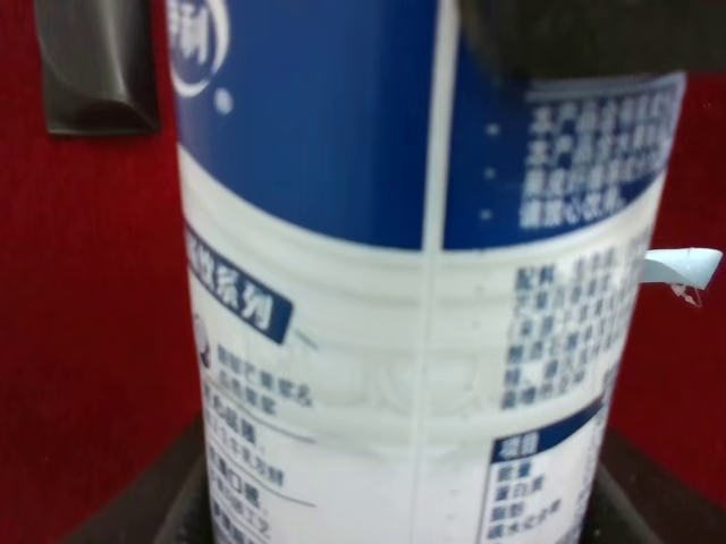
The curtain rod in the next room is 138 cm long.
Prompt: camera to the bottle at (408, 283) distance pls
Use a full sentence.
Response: From the viewpoint of this photo, the bottle at (408, 283) is 0.059 m away.

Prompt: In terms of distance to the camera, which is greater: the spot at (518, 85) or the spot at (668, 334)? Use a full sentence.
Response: Between the spot at (668, 334) and the spot at (518, 85), the one that lies farther from the camera is the spot at (668, 334).

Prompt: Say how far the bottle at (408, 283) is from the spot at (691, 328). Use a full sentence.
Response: In the real scene, the bottle at (408, 283) and the spot at (691, 328) are separated by 0.317 m, point to point.

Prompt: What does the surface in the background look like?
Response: It is a plain, deep red surface.

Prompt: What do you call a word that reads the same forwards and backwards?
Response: A palindrome

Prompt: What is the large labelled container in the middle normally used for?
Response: Holding a drink

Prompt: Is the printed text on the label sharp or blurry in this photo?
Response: Blurry

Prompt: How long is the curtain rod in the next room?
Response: The curtain rod is 138 cm long.

